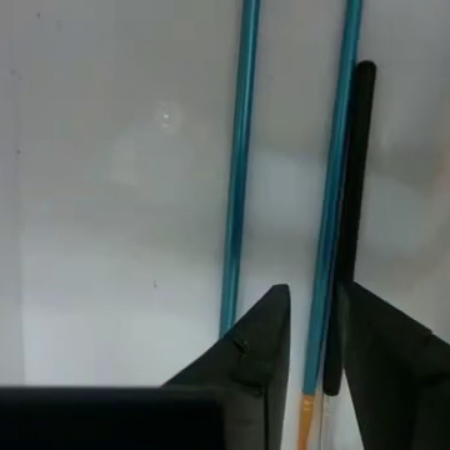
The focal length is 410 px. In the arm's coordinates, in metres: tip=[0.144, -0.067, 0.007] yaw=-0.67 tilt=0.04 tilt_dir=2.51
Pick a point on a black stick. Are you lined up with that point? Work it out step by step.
Black stick: pixel (354, 188)
Going straight down, the gripper lands at: (311, 264)
Error right in the image ~ 0.012 m
Error up in the image ~ 0.025 m
Image right, in the arm's axes = (cos(yaw), sin(yaw)) = (cos(-0.67), sin(-0.67)) = (0.784, -0.621)
Image up, in the arm's axes = (-sin(yaw), cos(yaw)) = (0.621, 0.784)
Move = error right * image right + error up * image up = 0.012 * (0.784, -0.621) + 0.025 * (0.621, 0.784) = (0.025, 0.012) m
Target = tip + move = (0.144, -0.067) + (0.025, 0.012) = (0.169, -0.055) m
Length of the move = sqrt(0.025**2 + 0.012**2) = 0.028 m
Lined up (within 0.02 m)? 0.028 >= 0.02, so no
